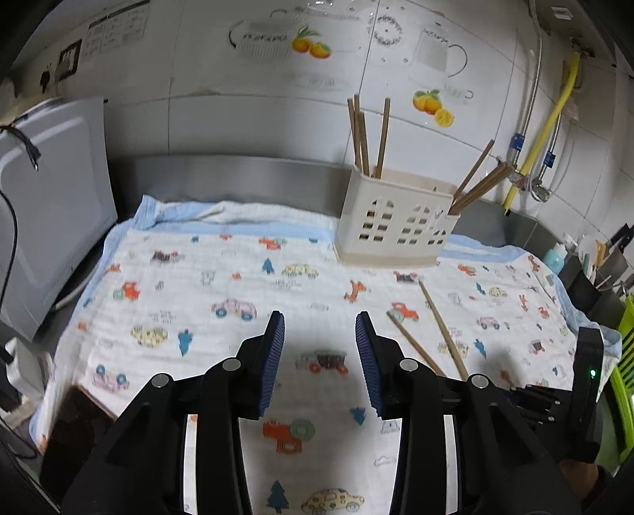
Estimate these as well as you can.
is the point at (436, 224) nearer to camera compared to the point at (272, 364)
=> no
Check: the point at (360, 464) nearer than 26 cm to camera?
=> yes
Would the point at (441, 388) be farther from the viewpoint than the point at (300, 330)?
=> no
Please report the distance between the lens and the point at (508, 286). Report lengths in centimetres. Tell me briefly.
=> Maybe 40.4 cm.
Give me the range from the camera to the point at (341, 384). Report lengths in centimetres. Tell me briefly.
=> 22.0 cm, roughly.
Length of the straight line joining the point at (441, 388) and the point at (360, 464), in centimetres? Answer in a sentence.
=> They're about 16.6 cm apart.
